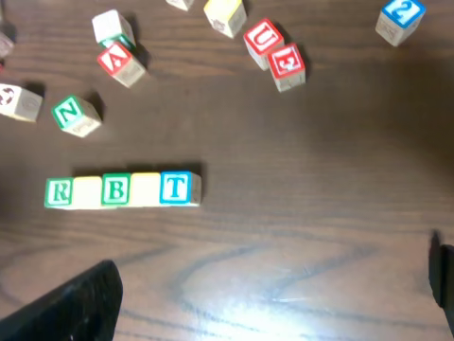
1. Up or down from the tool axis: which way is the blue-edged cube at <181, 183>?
down
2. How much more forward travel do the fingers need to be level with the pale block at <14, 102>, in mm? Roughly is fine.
approx. 250 mm
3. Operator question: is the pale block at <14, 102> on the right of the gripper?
no
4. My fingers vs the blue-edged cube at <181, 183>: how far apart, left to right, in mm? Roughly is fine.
83 mm left
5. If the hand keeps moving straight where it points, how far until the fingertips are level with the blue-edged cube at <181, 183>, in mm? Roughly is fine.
approx. 180 mm
